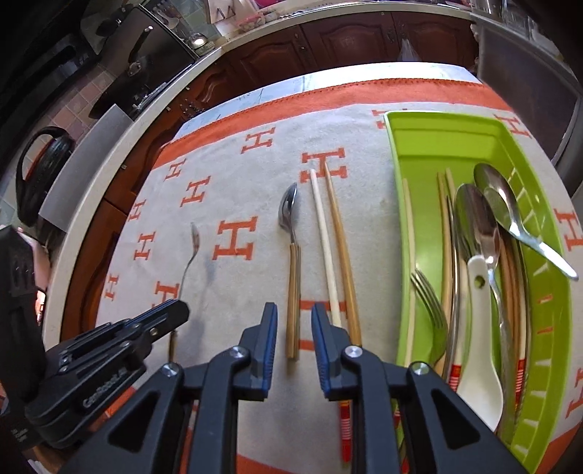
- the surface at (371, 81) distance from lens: 10 inches
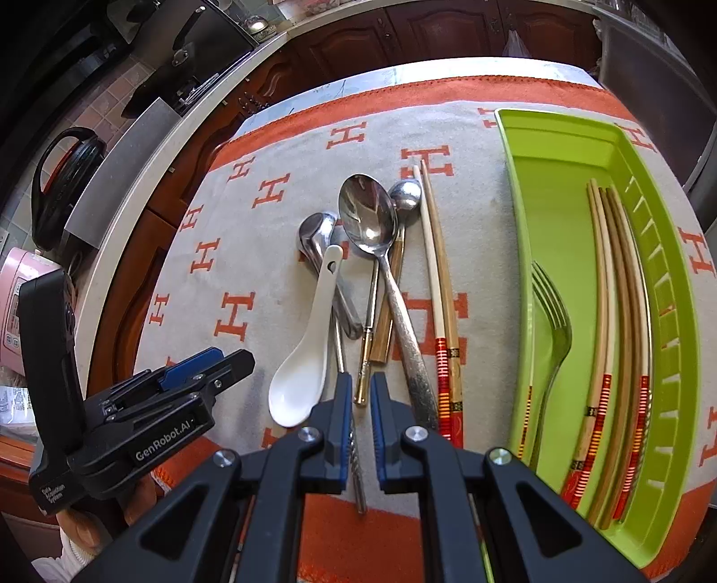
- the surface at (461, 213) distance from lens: 7 inches
